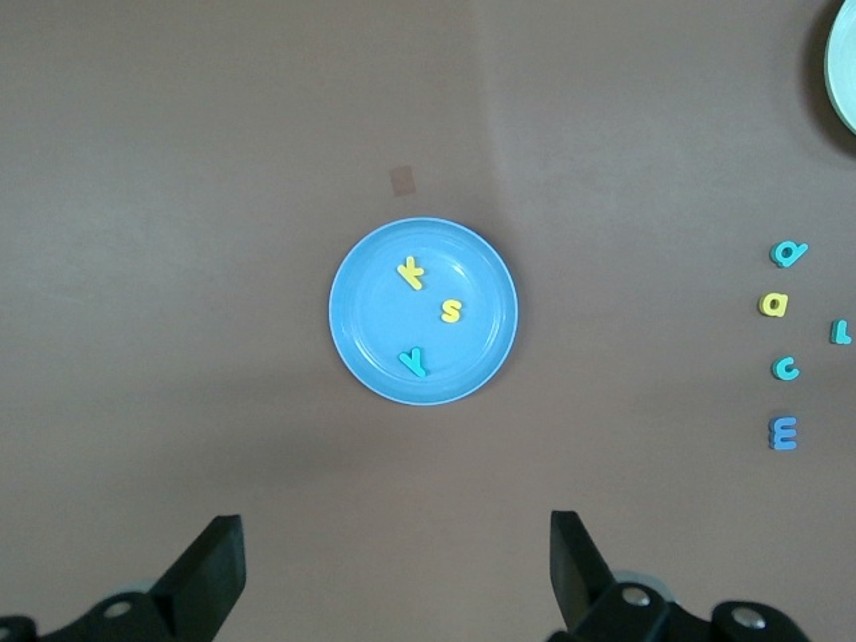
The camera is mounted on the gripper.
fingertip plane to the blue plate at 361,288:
0.40 m
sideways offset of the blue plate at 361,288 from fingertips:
left 0.07 m
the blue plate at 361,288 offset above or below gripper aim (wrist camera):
up 0.07 m
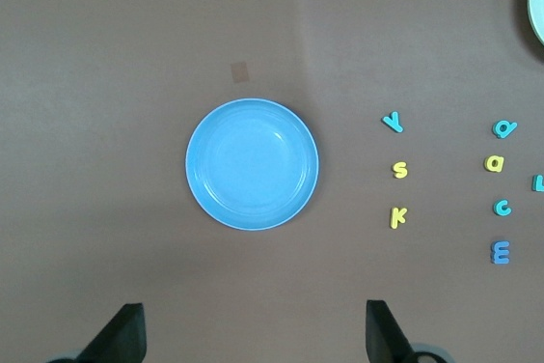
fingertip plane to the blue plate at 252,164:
0.41 m
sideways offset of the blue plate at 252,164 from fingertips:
left 0.03 m
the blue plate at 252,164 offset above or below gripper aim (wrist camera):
up 0.03 m
